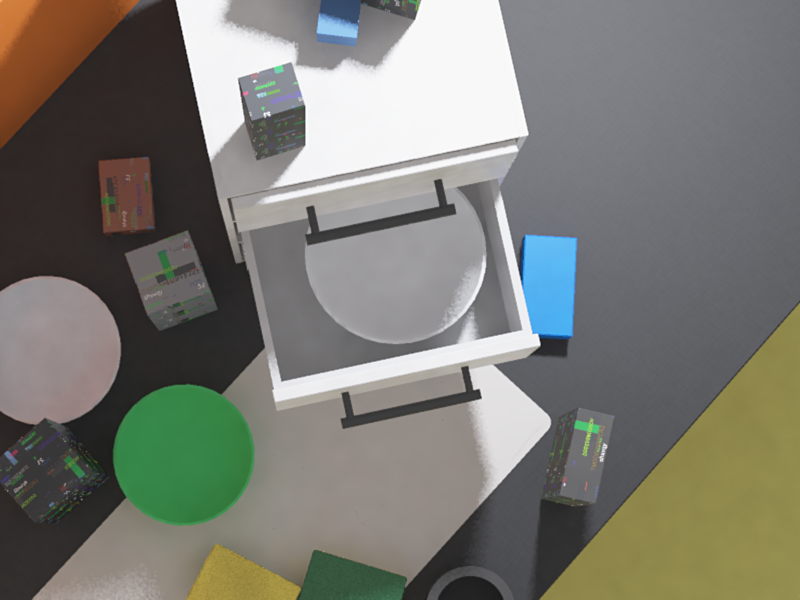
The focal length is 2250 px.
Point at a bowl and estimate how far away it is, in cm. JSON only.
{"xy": [54, 350], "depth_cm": 245.8}
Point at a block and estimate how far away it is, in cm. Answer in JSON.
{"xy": [549, 284], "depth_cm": 245.5}
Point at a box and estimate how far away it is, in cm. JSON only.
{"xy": [126, 196], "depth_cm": 245.6}
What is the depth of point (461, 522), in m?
2.459
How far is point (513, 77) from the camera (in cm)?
202.5
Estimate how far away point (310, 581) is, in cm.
241.6
